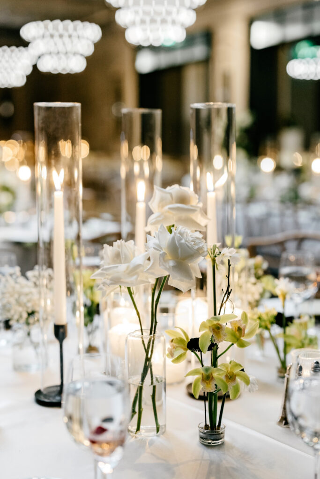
Question: Guess the length of the glass cylinder candle holder at (60, 229).
(A) 25.1 centimetres (B) 42.7 centimetres
Answer: (B) 42.7 centimetres

Question: Seen from the camera, which is farther off, the flower arrangement at (157, 269) or the wine glass at (299, 274)?
(A) the flower arrangement (B) the wine glass
Answer: (B) the wine glass

Question: Identify the larger of the small glass vase at (146, 382) and the flower arrangement at (157, 269).
(A) the flower arrangement (B) the small glass vase
Answer: (A) the flower arrangement

Question: What does the glass cylinder candle holder at (60, 229) measure across?
(A) 9.1 centimetres (B) 5.8 centimetres
Answer: (B) 5.8 centimetres

Question: Does a 2 centimetres opening suffice to grasp the small glass vase at (146, 382) across its width?
(A) No (B) Yes
Answer: (A) No

Question: What does the metal object on table at (55, 390) measure across?
(A) 1.9 centimetres (B) 4.2 centimetres
Answer: (B) 4.2 centimetres

